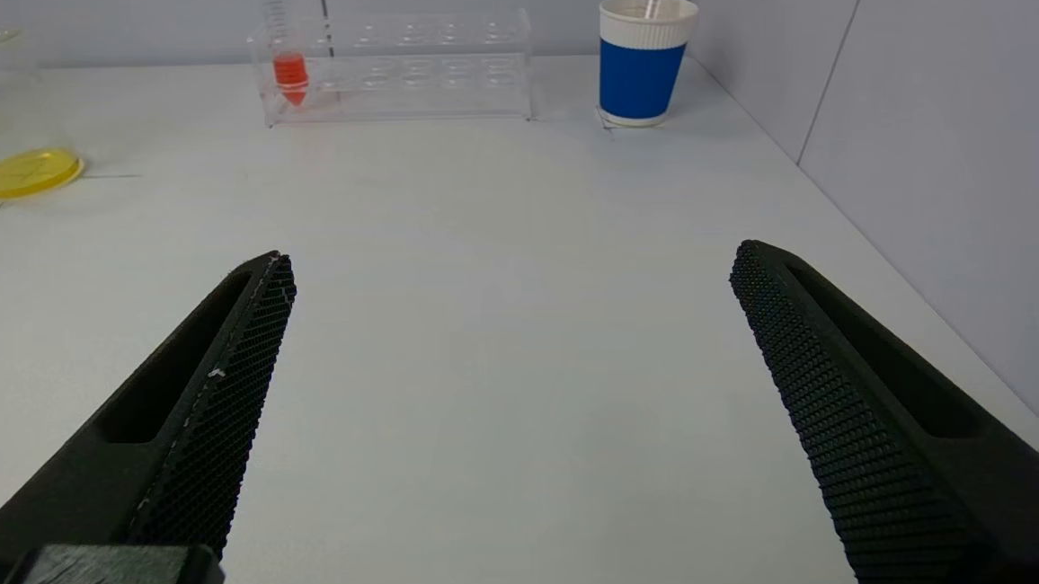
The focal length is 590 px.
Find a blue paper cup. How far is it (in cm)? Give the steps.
Location: (641, 41)
Edge pixels: (648, 125), (649, 18)
Span in the image = sqrt((649 - 648)**2 + (125 - 18)**2) = 107 px
Physical span ~ 8.8 cm
Depth = focal length * physical span / span in the image = 590 * 8.8 / 107 = 48.5 cm
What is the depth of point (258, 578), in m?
0.212
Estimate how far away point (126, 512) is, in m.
0.066
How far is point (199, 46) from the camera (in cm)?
65.7
